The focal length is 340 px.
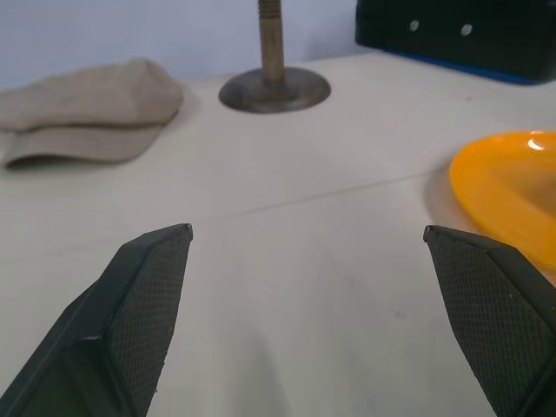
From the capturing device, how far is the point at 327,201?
0.283 metres

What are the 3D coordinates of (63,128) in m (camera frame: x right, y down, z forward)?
(-0.223, -0.085, 0.353)

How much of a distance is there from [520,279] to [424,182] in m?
0.248

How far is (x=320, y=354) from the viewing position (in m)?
0.178

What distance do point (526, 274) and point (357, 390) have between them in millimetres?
116

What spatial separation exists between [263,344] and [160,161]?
0.243 metres

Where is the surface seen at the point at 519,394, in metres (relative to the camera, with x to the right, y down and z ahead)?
(0.046, 0.035, 0.064)

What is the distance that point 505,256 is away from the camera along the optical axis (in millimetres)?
72

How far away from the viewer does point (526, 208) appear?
0.832 feet

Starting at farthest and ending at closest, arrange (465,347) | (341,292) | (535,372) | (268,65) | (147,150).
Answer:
1. (268,65)
2. (147,150)
3. (341,292)
4. (465,347)
5. (535,372)

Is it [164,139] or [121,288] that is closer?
[121,288]

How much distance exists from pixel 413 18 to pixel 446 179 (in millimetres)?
384

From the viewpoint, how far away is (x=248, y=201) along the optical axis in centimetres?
29.1

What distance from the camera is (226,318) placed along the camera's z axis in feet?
0.658

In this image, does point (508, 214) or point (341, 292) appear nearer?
point (341, 292)

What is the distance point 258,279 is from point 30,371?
173mm

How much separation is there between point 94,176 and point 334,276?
0.265m

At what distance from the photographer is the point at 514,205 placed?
258 millimetres

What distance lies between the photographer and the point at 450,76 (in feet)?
1.676

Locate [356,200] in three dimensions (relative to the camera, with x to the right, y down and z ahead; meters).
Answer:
(0.064, -0.008, 0.283)

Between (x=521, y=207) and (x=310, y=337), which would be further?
(x=521, y=207)

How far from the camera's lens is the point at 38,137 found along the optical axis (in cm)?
34.0

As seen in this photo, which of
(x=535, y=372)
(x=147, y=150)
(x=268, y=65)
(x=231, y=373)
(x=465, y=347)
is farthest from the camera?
(x=268, y=65)
